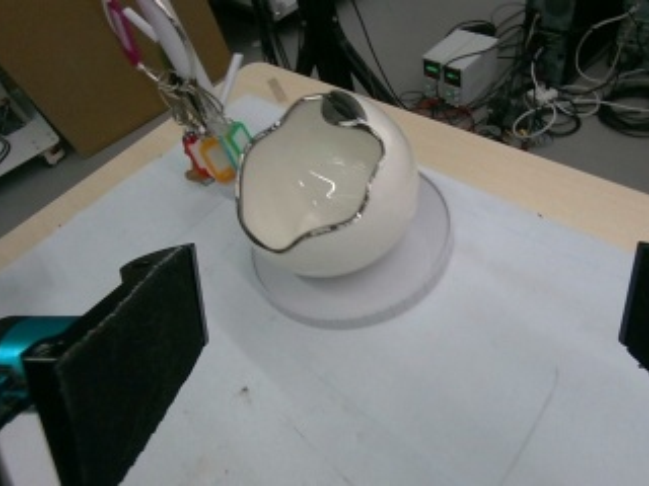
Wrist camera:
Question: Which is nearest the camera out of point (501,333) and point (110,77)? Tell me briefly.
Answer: Should be point (501,333).

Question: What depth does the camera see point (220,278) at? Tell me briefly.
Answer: Depth: 385 mm.

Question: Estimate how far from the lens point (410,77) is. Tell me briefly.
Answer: Roughly 1676 mm.

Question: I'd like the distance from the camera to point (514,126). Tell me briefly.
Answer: 1312 mm.

